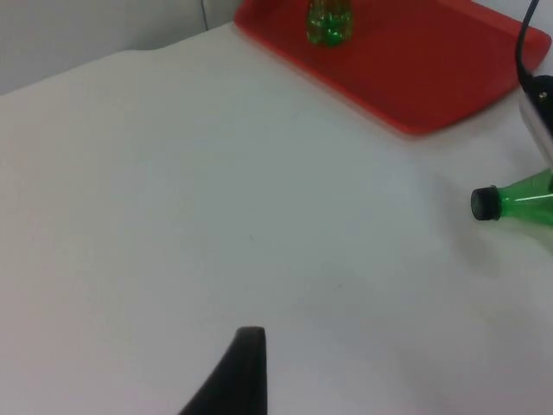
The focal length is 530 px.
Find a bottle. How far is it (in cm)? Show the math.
Position in the image: (329, 16)
Edges: (307, 22), (352, 22)
Size in the image = 352 − 307 = 45 px
True size ≈ 5.9 cm
Distance = focal length × true size / size in the image = 530 × 5.9 / 45 = 69.5 cm
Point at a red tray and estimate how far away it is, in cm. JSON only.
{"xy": [423, 64], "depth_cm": 65.4}
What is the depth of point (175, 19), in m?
0.744
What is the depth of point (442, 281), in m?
0.456
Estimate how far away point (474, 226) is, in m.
0.491
